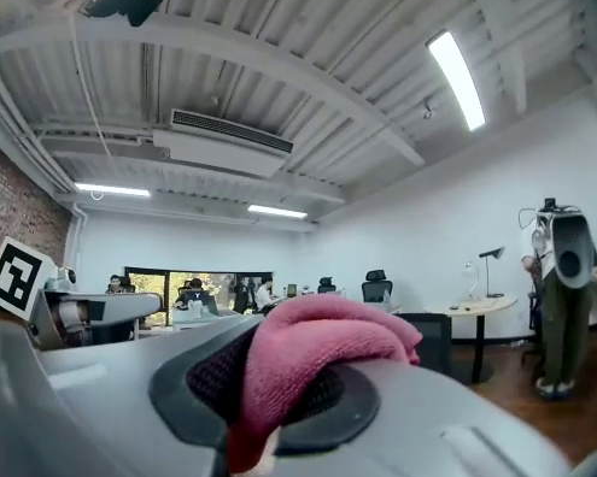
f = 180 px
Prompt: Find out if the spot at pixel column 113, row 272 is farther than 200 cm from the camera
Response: Yes.

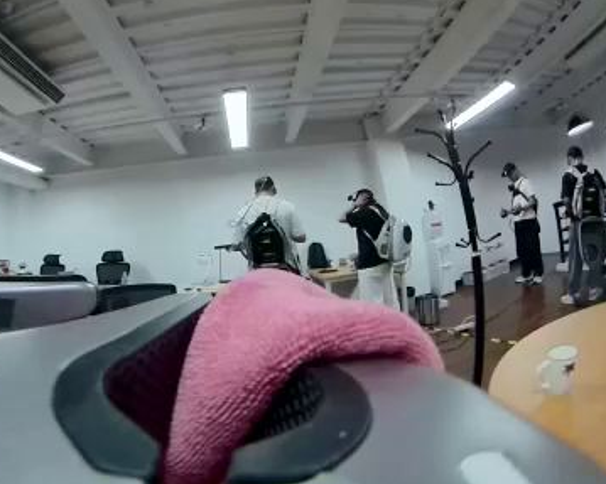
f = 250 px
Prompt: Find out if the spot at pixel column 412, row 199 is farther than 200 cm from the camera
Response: Yes.

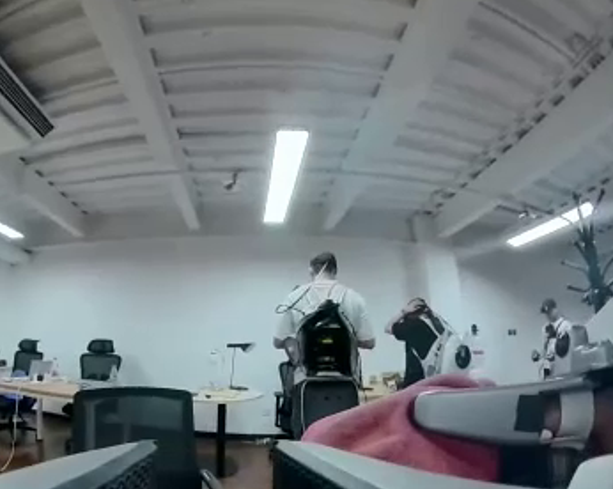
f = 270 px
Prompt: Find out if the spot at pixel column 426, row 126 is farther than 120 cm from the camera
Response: Yes.

